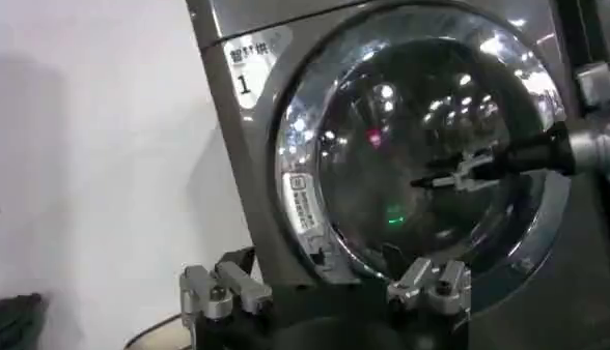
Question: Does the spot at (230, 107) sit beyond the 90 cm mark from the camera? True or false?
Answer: false

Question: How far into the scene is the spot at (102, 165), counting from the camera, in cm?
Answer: 125.7 cm.

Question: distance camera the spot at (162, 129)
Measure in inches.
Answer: The camera is 50.4 in from the spot at (162, 129).

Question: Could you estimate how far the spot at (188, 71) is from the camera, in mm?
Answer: The spot at (188, 71) sits about 1299 mm away.

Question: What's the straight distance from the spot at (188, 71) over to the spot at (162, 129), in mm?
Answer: Close to 241 mm.

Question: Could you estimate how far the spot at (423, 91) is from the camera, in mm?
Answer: That's 626 mm.

